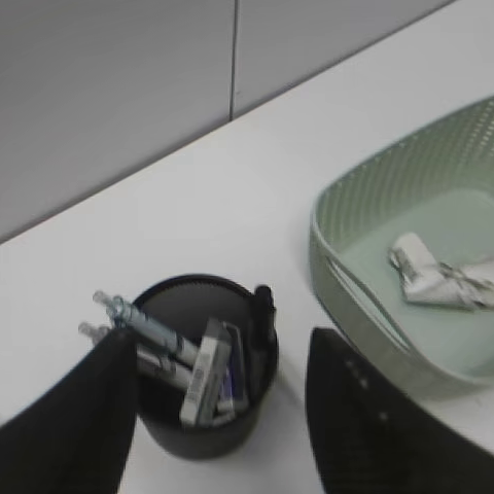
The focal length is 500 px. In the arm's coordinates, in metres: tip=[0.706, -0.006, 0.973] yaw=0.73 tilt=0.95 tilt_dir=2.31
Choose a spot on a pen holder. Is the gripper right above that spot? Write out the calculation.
Pen holder: pixel (198, 444)
Going straight down, the gripper lands at: (219, 488)
Gap right in the image ≈ -0.011 m
Gap up in the image ≈ 0.011 m
Image right, in the arm's axes = (cos(yaw), sin(yaw)) = (cos(0.73), sin(0.73)) = (0.745, 0.667)
Image up, in the arm's axes = (-sin(yaw), cos(yaw)) = (-0.667, 0.745)
Move = gap right · image right + gap up · image up = -0.011 · (0.745, 0.667) + 0.011 · (-0.667, 0.745) = (-0.016, 0.001) m
Target = tip + move = (0.706, -0.006) + (-0.016, 0.001) = (0.690, -0.005) m
Length of the move = √((-0.016)² + 0.001²) = 0.016 m
Lined up (within 0.02 m)? 0.016 < 0.02, so yes
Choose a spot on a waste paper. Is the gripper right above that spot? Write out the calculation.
Waste paper: pixel (457, 279)
Going straight down, the gripper lands at: (219, 488)
Gap right in the image ≈ 0.161 m
Gap up in the image ≈ 0.127 m
Image right, in the arm's axes = (cos(yaw), sin(yaw)) = (cos(0.73), sin(0.73)) = (0.745, 0.667)
Image up, in the arm's axes = (-sin(yaw), cos(yaw)) = (-0.667, 0.745)
Move = gap right · image right + gap up · image up = 0.161 · (0.745, 0.667) + 0.127 · (-0.667, 0.745) = (0.035, 0.202) m
Target = tip + move = (0.706, -0.006) + (0.035, 0.202) = (0.741, 0.196) m
Length of the move = √(0.035² + 0.202²) = 0.205 m
Lined up (within 0.02 m)? 0.205 ≥ 0.02, so no
